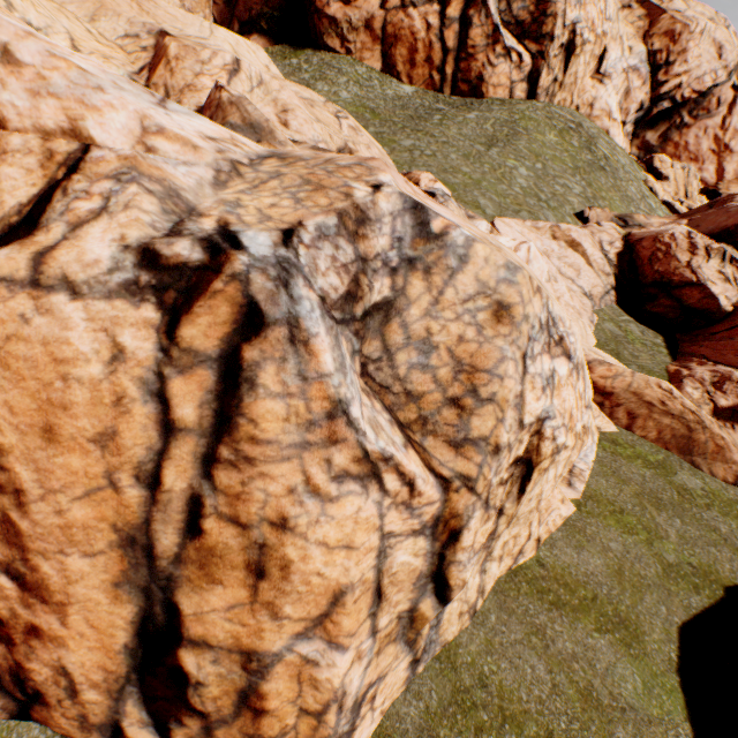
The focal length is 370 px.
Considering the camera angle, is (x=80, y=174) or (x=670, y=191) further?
(x=670, y=191)

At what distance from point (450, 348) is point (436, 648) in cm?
600

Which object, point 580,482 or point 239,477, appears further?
point 580,482

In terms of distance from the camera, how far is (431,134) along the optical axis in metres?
28.5

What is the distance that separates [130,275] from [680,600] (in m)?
13.3

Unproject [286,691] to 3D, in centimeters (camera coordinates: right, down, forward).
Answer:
(-123, 482, 552)

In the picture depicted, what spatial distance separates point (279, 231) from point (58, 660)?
7100 millimetres

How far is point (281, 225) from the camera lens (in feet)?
17.7

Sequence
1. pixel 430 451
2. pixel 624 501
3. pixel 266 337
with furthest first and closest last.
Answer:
pixel 624 501, pixel 430 451, pixel 266 337

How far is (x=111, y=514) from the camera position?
16.3 feet

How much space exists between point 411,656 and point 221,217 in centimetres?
817

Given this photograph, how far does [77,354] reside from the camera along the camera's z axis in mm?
4703

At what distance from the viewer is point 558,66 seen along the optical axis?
3812cm

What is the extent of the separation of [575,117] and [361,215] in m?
46.5

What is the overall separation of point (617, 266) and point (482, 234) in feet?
58.1

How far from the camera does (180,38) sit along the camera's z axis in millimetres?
17000

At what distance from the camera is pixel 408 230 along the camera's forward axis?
6281 millimetres

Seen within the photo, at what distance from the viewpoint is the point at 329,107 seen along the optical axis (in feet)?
68.0

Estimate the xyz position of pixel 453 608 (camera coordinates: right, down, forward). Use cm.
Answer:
(170, 481, 742)

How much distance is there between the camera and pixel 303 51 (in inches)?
1414

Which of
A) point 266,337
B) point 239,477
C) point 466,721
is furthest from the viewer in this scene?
point 466,721

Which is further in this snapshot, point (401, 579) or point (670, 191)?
point (670, 191)

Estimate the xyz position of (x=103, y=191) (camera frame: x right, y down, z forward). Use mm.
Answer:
(-3624, -2413, 5031)
